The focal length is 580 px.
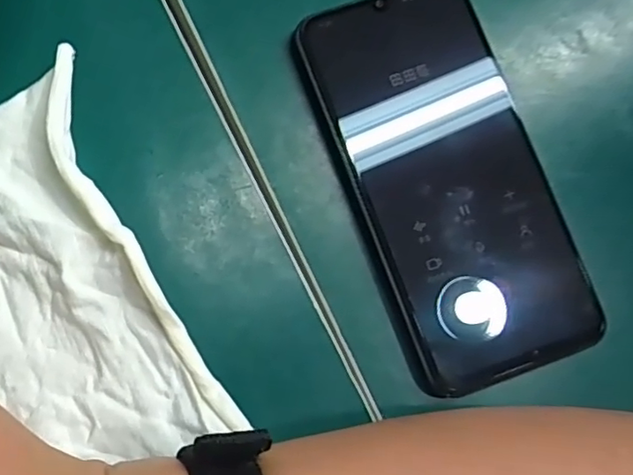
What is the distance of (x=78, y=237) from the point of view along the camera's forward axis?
0.195 m

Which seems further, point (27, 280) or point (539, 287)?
point (539, 287)

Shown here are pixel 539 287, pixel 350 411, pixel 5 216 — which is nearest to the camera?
pixel 5 216

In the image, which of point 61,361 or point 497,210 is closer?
point 61,361

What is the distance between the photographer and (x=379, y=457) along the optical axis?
0.574 ft

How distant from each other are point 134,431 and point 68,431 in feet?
0.078

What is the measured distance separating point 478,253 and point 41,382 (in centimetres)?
16.9

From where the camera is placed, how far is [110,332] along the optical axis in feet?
0.640

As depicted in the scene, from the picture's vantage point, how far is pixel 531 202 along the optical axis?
0.800 feet

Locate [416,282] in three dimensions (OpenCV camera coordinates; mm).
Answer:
(35, 17, 227)

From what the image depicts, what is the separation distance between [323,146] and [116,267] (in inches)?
3.77

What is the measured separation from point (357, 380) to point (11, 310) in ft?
0.426

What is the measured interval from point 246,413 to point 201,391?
1.9cm

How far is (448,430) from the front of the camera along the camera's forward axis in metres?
0.189

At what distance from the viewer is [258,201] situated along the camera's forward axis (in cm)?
22.4

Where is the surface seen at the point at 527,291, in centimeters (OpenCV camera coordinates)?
(7.5, 2.1, 23.7)

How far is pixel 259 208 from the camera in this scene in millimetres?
224

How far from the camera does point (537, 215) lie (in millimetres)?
243

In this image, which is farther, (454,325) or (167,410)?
(454,325)

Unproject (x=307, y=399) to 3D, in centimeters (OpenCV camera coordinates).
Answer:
(-0.4, 5.9, 21.3)

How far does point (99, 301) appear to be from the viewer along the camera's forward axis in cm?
19.6

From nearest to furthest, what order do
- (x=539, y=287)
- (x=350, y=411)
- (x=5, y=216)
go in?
(x=5, y=216)
(x=350, y=411)
(x=539, y=287)

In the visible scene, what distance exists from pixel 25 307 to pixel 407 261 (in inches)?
5.59
